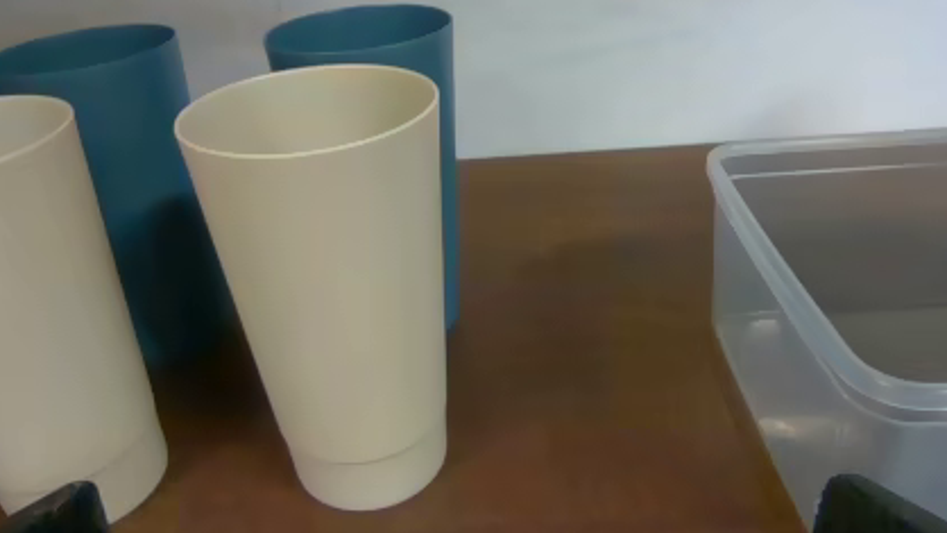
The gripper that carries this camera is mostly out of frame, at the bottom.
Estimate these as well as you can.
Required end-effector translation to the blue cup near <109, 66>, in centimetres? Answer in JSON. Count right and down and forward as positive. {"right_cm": -16.0, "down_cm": -0.6, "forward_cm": 25.7}
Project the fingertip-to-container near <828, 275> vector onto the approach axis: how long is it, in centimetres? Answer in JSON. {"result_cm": 27.4}
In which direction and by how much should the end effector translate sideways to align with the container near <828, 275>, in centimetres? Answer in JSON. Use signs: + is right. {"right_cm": 18.8}
